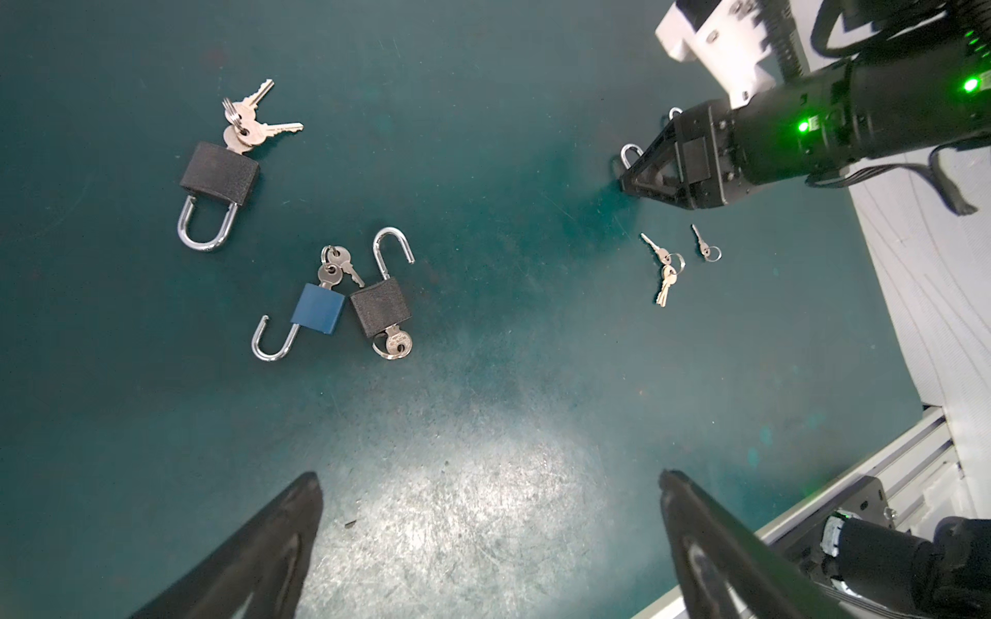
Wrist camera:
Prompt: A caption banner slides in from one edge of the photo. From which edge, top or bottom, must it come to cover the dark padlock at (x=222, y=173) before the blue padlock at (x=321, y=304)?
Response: top

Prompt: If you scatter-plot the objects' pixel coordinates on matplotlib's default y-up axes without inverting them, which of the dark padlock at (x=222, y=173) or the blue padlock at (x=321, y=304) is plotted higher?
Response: the blue padlock

